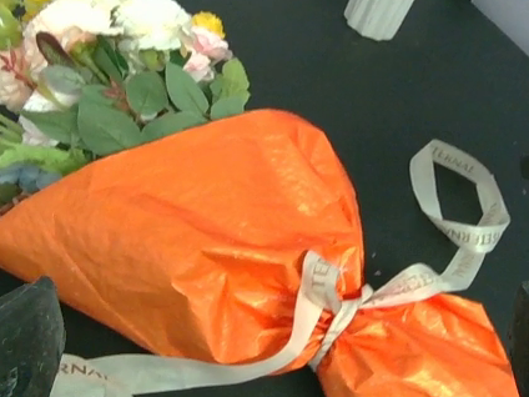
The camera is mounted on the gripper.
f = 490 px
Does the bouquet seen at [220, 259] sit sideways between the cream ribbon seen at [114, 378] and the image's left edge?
no
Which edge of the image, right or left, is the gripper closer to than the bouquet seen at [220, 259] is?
right
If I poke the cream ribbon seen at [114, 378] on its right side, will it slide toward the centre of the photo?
no
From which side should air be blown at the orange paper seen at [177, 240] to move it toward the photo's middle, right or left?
left
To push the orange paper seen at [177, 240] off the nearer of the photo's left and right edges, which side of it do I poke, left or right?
right
